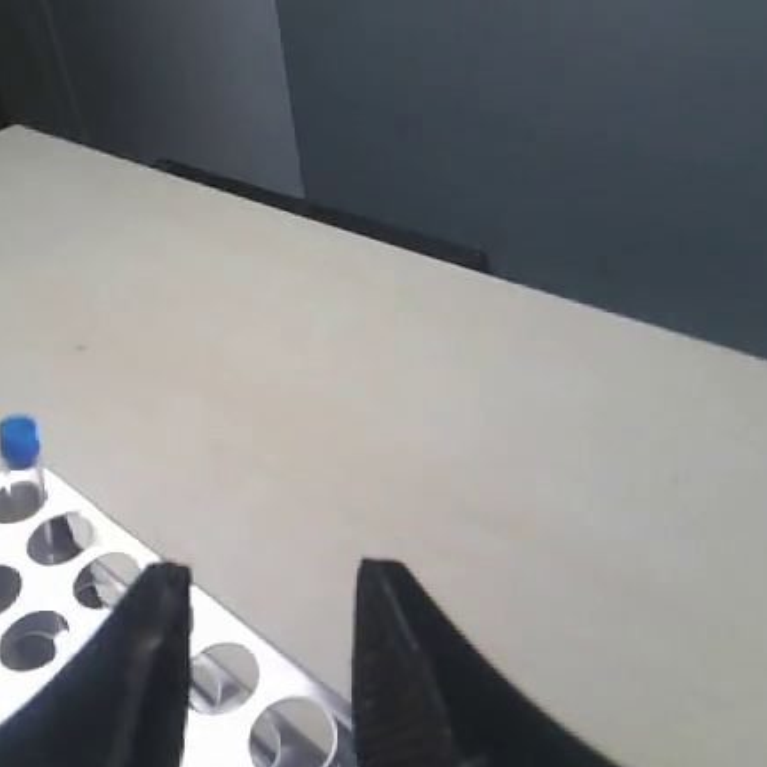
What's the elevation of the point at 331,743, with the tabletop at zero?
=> 78 mm
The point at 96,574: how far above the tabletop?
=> 80 mm
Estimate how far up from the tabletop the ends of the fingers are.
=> 179 mm
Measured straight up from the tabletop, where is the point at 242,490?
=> 0 mm
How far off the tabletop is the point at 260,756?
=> 78 mm
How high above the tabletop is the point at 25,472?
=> 102 mm
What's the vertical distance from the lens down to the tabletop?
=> 274 mm
